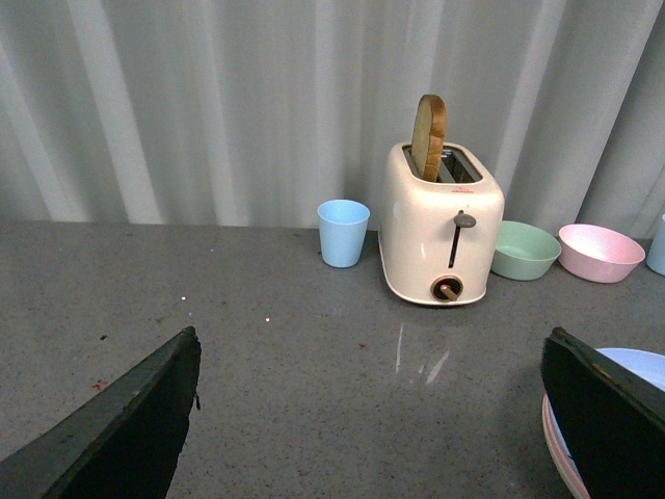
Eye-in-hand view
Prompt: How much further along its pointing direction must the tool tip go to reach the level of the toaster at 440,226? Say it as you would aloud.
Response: Thirty-six centimetres

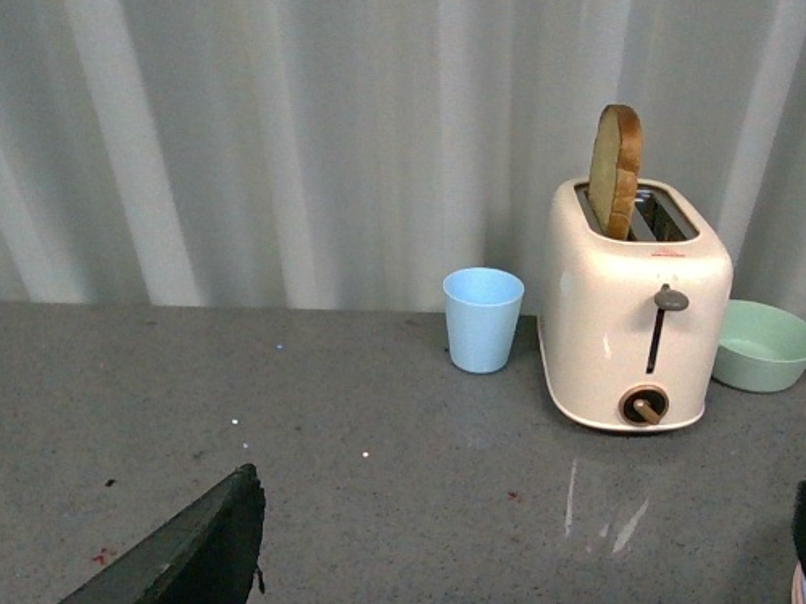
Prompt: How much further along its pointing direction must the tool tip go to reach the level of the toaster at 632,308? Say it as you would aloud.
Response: Thirty-six centimetres

